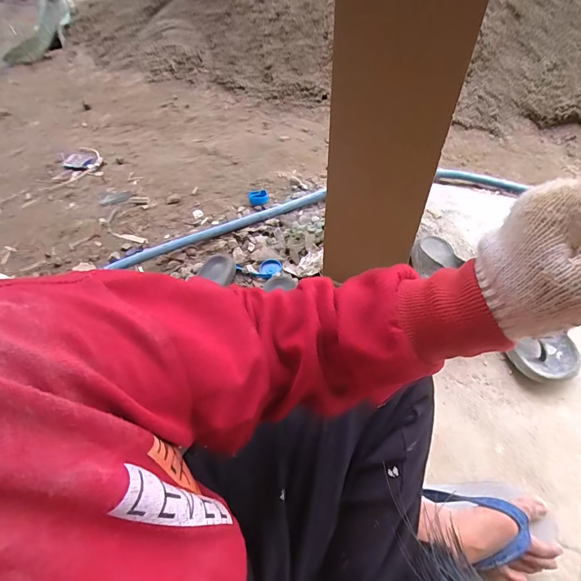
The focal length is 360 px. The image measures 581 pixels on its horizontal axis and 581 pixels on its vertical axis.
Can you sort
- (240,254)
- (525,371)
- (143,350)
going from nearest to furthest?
1. (143,350)
2. (525,371)
3. (240,254)

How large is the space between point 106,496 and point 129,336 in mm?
75

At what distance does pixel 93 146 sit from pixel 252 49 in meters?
0.712

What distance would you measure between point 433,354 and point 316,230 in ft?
2.406

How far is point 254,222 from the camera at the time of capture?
98.6cm

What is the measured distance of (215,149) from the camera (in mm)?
1187

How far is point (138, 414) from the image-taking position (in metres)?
0.186

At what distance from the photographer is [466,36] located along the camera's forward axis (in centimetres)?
38.8

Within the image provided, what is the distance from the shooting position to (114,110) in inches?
59.08

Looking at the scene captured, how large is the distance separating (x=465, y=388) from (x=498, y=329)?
0.473 m

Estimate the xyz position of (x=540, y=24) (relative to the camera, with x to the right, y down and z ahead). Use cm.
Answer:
(79.1, -84.0, 112.8)

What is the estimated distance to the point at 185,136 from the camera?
4.266ft

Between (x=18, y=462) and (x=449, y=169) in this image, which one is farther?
(x=449, y=169)

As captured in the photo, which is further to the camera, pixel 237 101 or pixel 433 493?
pixel 237 101

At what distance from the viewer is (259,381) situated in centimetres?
25.9

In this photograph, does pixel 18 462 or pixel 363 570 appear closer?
pixel 18 462

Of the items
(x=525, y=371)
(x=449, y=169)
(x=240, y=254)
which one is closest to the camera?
(x=525, y=371)

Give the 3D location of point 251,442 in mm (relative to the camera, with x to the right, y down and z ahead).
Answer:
(-45, 172, 403)

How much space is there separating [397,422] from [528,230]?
0.961 feet

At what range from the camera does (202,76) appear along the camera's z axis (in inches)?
56.85

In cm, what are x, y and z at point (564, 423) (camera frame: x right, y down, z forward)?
(44.6, 21.7, 58.2)

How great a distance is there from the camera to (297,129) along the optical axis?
1284 millimetres

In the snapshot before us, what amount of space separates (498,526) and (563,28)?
1426 mm
